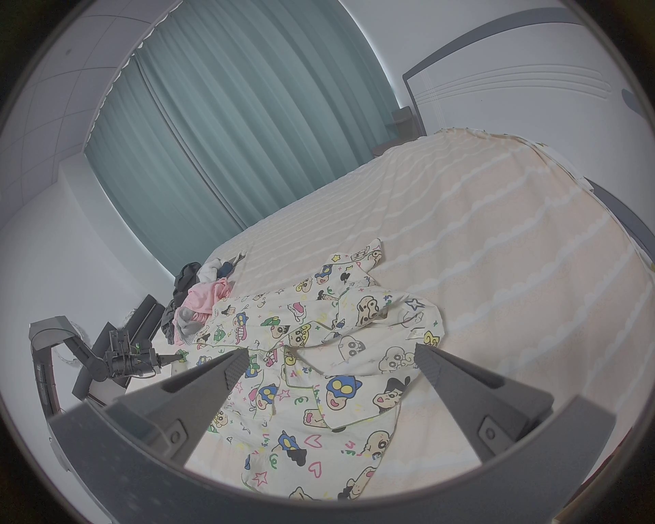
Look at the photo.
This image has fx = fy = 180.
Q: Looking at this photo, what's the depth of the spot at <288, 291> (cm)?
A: 42.1 cm
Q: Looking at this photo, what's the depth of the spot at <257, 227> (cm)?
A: 123.3 cm
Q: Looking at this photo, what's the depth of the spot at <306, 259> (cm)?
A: 51.5 cm
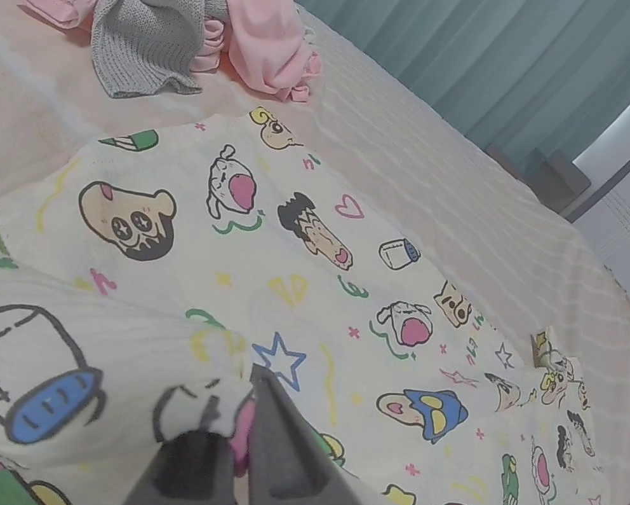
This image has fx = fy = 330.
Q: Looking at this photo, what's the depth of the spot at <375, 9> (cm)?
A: 113.9 cm
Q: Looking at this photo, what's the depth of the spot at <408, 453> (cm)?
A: 15.7 cm
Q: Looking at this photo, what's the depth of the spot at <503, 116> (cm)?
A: 139.0 cm
